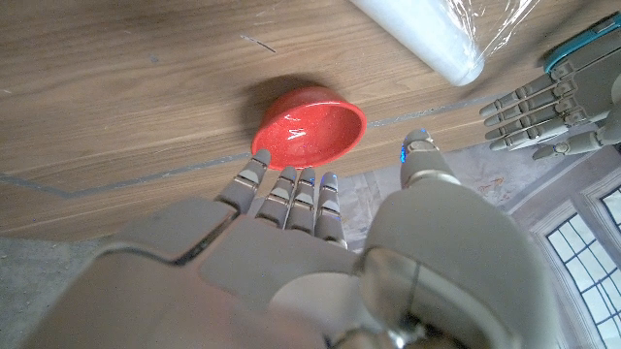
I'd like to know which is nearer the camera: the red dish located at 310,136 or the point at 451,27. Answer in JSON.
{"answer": "point at 451,27"}
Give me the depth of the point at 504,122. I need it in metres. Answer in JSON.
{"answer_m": 0.397}
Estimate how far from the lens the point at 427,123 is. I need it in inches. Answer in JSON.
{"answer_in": 18.7}
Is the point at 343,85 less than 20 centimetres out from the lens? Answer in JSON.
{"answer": false}
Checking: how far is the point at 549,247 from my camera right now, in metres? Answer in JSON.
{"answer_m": 0.613}
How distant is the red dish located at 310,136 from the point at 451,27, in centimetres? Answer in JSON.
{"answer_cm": 21.1}
